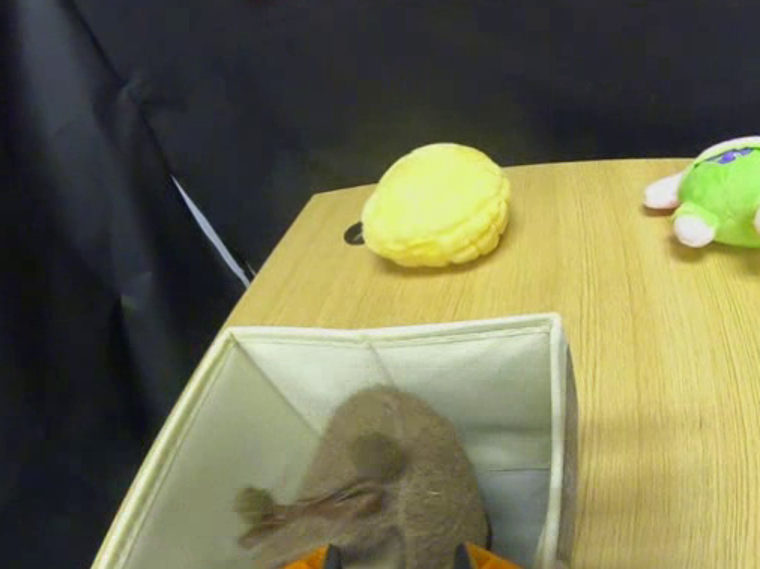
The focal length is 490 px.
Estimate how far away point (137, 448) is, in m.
0.82
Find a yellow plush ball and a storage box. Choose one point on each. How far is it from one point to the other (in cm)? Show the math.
Yellow plush ball: at (437, 201), depth: about 46.4 cm
Storage box: at (484, 367), depth: about 24.2 cm
Offset in the image plane: about 17.8 cm
Depth offset = 46.4 - 24.2 = 22.2 cm
Distance = sqrt(offset in the image plane^2 + depth offset^2) = sqrt(17.8^2 + 22.2^2) = 28.5 cm
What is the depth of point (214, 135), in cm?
83.4
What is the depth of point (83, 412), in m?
0.73
